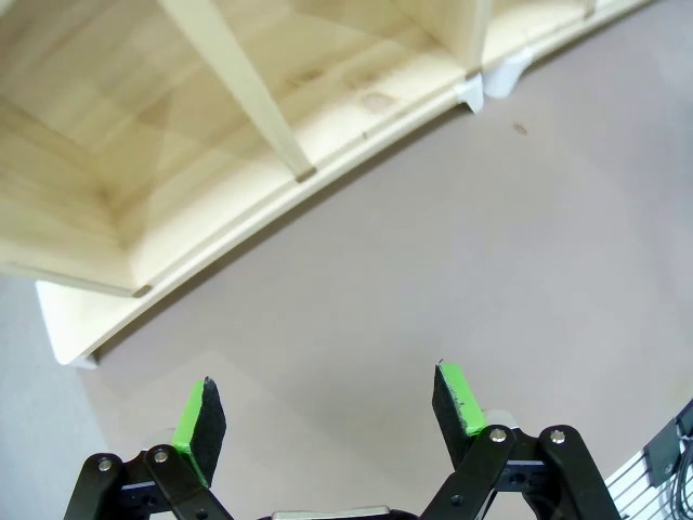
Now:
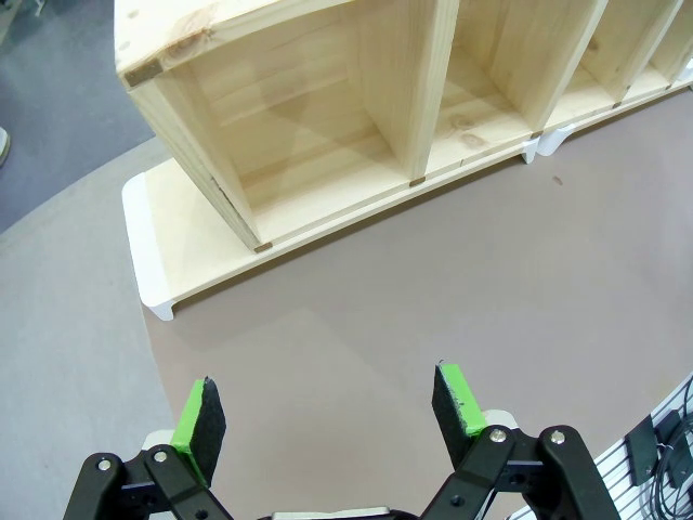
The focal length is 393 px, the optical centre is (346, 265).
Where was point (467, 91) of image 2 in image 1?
[367, 33]
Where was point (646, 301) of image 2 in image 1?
[657, 280]
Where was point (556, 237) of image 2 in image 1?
[522, 210]
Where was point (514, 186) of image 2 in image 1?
[458, 147]
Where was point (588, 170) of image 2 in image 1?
[563, 107]
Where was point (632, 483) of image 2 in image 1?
[651, 483]
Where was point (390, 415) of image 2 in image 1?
[320, 461]
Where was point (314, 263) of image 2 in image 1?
[214, 291]
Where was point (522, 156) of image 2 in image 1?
[465, 105]
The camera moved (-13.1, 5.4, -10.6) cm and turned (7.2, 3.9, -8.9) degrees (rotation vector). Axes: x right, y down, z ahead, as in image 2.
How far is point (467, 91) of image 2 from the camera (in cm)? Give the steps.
Match in image 1: (367, 33)
Lens distortion: too large to triangulate
Depth by eye ≈ 47.1 cm
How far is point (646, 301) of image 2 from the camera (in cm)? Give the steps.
Match in image 1: (657, 280)
Lens distortion: too large to triangulate
Depth by eye ≈ 43.7 cm
